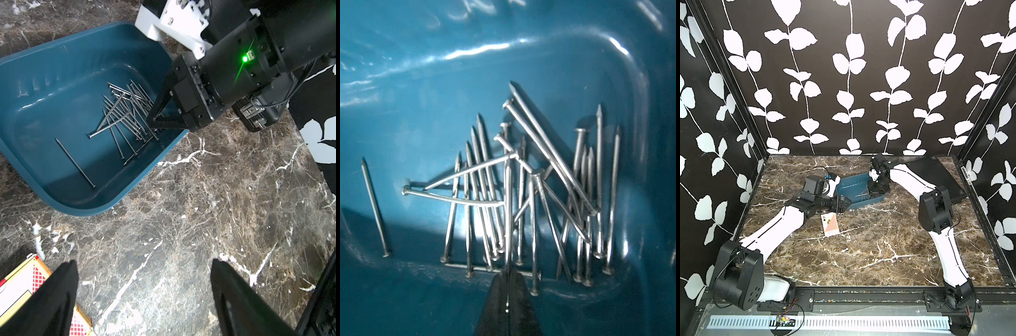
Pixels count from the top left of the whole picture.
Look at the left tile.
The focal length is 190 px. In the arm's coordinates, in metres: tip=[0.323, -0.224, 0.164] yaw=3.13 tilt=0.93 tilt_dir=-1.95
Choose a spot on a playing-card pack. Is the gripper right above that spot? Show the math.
Playing-card pack: pixel (12, 296)
Going straight down, the gripper lands at: (89, 254)
Error right in the picture ≈ -0.067 m
Error up in the picture ≈ -0.030 m
Picture right, in the arm's axes = (cos(yaw), sin(yaw)) = (cos(3.13), sin(3.13)) = (-1.000, 0.012)
Picture up, in the arm's axes = (-sin(yaw), cos(yaw)) = (-0.012, -1.000)
Move = error right · picture right + error up · picture up = -0.067 · (-1.000, 0.012) + (-0.030) · (-0.012, -1.000) = (0.067, 0.029) m
Goal = tip + move = (0.323, -0.224) + (0.067, 0.029) = (0.390, -0.195) m
Distance to move = √(0.067² + 0.029²) = 0.073 m
Lined up (within 0.02 m)? 0.073 ≥ 0.02, so no
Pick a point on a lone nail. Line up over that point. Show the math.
Lone nail: pixel (75, 162)
Going straight down, the gripper lands at: (89, 254)
Error right in the picture ≈ -0.029 m
Error up in the picture ≈ 0.099 m
Picture right, in the arm's axes = (cos(yaw), sin(yaw)) = (cos(3.13), sin(3.13)) = (-1.000, 0.012)
Picture up, in the arm's axes = (-sin(yaw), cos(yaw)) = (-0.012, -1.000)
Move = error right · picture right + error up · picture up = -0.029 · (-1.000, 0.012) + 0.099 · (-0.012, -1.000) = (0.028, -0.099) m
Goal = tip + move = (0.323, -0.224) + (0.028, -0.099) = (0.351, -0.323) m
Distance to move = √(0.028² + (-0.099)²) = 0.103 m
Already lined up (within 0.02 m)? 0.103 ≥ 0.02, so no
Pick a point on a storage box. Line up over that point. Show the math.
Storage box: pixel (6, 95)
Going straight down, the gripper lands at: (89, 254)
Error right in the picture ≈ -0.107 m
Error up in the picture ≈ 0.145 m
Picture right, in the arm's axes = (cos(yaw), sin(yaw)) = (cos(3.13), sin(3.13)) = (-1.000, 0.012)
Picture up, in the arm's axes = (-sin(yaw), cos(yaw)) = (-0.012, -1.000)
Move = error right · picture right + error up · picture up = -0.107 · (-1.000, 0.012) + 0.145 · (-0.012, -1.000) = (0.105, -0.146) m
Goal = tip + move = (0.323, -0.224) + (0.105, -0.146) = (0.428, -0.370) m
Distance to move = √(0.105² + (-0.146)²) = 0.180 m
Already lined up (within 0.02 m)? 0.180 ≥ 0.02, so no
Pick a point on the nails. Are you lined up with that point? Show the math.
Nails: pixel (128, 116)
Going straight down, the gripper lands at: (89, 254)
Error right in the picture ≈ 0.039 m
Error up in the picture ≈ 0.181 m
Picture right, in the arm's axes = (cos(yaw), sin(yaw)) = (cos(3.13), sin(3.13)) = (-1.000, 0.012)
Picture up, in the arm's axes = (-sin(yaw), cos(yaw)) = (-0.012, -1.000)
Move = error right · picture right + error up · picture up = 0.039 · (-1.000, 0.012) + 0.181 · (-0.012, -1.000) = (-0.041, -0.181) m
Goal = tip + move = (0.323, -0.224) + (-0.041, -0.181) = (0.282, -0.405) m
Distance to move = √((-0.041)² + (-0.181)²) = 0.186 m
Lined up (within 0.02 m)? 0.186 ≥ 0.02, so no
